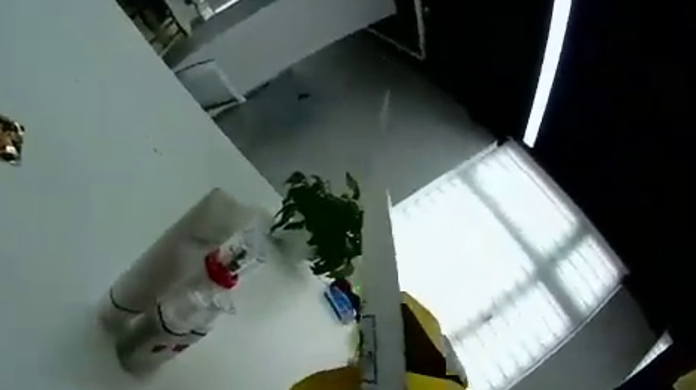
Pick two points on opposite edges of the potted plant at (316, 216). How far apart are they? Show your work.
Actual size ≈ 33.4 cm
Opposite edges: (314, 273), (319, 177)
Size in the image = √((319 − 314)² + (273 − 177)²) = 96 px
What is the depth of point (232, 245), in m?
0.265
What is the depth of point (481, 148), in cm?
284.2
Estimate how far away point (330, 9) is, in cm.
241.3
